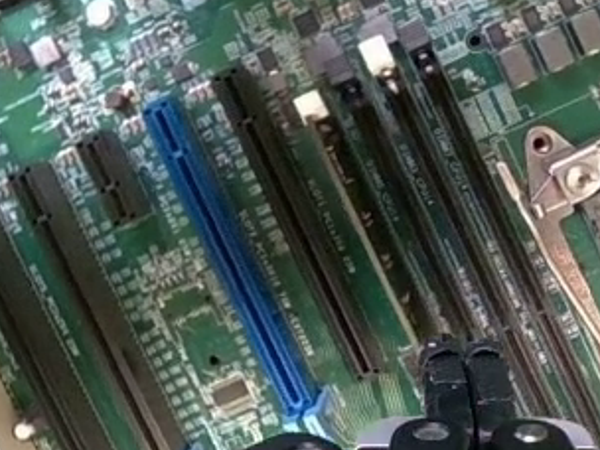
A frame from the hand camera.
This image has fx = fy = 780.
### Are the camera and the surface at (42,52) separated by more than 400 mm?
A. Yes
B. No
B

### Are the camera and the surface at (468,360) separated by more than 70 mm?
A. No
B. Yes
B

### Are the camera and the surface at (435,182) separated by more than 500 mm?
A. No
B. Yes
A

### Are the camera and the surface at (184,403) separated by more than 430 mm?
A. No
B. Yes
A

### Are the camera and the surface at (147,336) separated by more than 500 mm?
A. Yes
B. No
B

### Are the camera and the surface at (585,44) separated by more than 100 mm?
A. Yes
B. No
A

